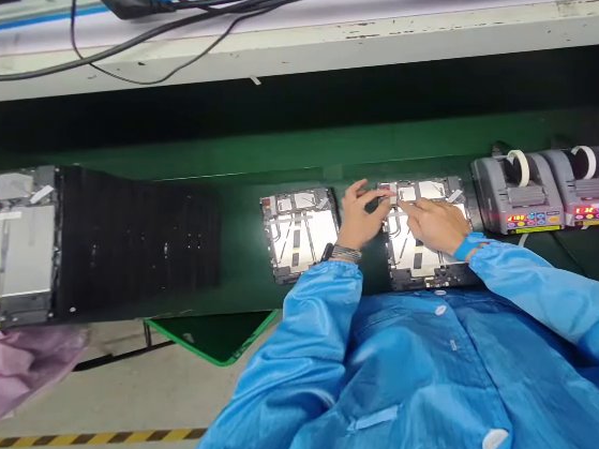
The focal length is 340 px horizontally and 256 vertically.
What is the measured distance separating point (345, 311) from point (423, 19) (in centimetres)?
45.4

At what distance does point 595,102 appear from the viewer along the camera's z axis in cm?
46.5

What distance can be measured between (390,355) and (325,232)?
0.368 m

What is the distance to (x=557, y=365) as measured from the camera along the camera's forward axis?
0.836ft

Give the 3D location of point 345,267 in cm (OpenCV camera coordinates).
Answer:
(6.9, 8.1, 50.2)

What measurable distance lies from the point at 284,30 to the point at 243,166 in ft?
1.789

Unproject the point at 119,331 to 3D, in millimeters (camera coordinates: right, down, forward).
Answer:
(-725, 587, 1804)

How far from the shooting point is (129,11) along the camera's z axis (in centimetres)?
33.0

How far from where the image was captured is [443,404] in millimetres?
246

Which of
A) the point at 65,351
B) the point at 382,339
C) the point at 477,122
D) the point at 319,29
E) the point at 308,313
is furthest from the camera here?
the point at 65,351

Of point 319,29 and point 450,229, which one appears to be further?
point 450,229

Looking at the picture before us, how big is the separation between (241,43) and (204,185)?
48.4cm

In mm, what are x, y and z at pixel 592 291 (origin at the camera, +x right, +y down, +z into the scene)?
(332, 107, 327)

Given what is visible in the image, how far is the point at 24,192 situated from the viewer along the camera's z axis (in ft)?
1.688

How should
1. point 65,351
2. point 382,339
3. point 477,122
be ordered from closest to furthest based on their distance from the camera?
point 382,339 → point 477,122 → point 65,351

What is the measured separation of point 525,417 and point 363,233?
1.169 ft

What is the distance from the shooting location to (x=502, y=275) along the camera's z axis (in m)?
0.393

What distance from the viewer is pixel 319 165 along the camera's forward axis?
2.543ft

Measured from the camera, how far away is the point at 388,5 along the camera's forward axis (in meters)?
0.270

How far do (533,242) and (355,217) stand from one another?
39.3 cm

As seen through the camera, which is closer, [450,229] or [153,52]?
[153,52]

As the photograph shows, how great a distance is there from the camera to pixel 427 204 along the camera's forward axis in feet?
1.620

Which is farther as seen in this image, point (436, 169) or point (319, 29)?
point (436, 169)
